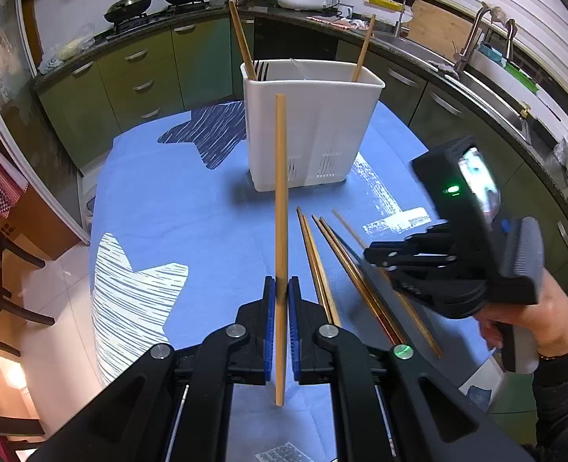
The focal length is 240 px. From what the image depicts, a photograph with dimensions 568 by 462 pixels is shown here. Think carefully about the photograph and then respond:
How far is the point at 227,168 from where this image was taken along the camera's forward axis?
33.4cm

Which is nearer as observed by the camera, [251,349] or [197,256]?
[251,349]

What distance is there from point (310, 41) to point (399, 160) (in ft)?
2.753

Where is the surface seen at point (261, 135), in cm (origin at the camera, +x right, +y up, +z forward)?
(-2.3, 9.7, 22.8)

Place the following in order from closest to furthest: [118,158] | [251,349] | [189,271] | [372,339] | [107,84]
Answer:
1. [251,349]
2. [372,339]
3. [189,271]
4. [118,158]
5. [107,84]

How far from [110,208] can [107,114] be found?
52.42 inches

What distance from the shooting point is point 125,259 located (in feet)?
0.822

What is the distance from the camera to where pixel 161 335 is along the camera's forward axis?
0.211 meters

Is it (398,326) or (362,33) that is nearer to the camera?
(398,326)

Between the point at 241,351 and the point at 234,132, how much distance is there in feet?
1.232

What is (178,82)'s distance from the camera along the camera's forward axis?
1243 millimetres

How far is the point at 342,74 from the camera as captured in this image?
23.3cm

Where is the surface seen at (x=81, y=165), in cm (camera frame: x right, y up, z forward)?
(-138.3, 44.1, 116.2)

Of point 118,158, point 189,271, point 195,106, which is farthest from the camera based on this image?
point 195,106

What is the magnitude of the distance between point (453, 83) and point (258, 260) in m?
0.799

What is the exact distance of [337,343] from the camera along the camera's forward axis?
75mm

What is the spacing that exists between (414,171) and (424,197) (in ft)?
0.849

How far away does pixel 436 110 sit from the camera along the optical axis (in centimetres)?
60.5

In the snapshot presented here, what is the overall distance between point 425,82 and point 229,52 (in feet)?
4.345

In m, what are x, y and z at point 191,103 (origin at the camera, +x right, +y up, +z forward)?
(-0.660, 0.903, 1.447)

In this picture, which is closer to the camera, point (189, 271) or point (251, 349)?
point (251, 349)

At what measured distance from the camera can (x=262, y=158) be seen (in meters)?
0.260

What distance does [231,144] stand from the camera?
1.188ft
